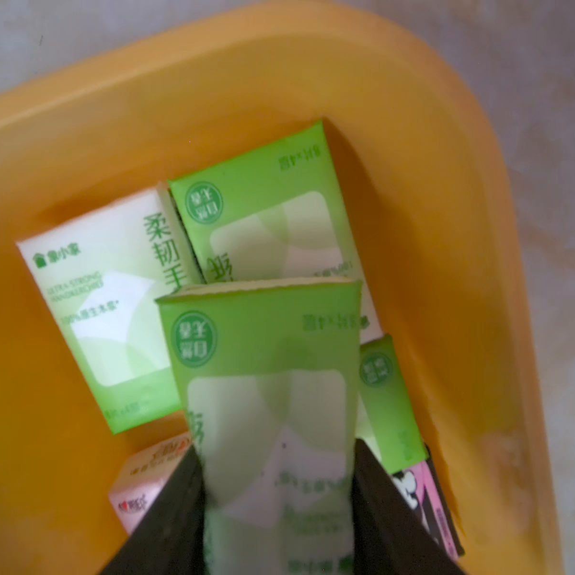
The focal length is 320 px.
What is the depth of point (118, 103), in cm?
7.2
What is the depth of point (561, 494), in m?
0.174
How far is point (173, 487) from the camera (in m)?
0.076
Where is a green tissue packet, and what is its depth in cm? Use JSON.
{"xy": [116, 258], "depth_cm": 10.4}
